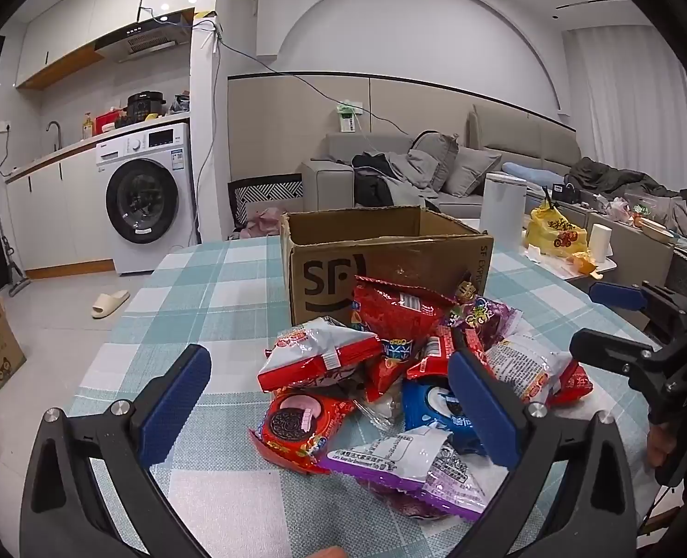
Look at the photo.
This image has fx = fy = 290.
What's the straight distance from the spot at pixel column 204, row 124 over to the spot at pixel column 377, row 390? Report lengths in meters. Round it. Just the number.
1.56
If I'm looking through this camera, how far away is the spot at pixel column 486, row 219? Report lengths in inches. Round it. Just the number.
31
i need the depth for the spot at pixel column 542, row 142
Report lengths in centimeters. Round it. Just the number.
213
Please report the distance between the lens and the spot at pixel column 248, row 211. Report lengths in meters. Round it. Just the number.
1.96
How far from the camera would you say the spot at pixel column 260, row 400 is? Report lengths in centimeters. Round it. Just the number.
21
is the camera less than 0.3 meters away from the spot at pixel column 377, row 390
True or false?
True.
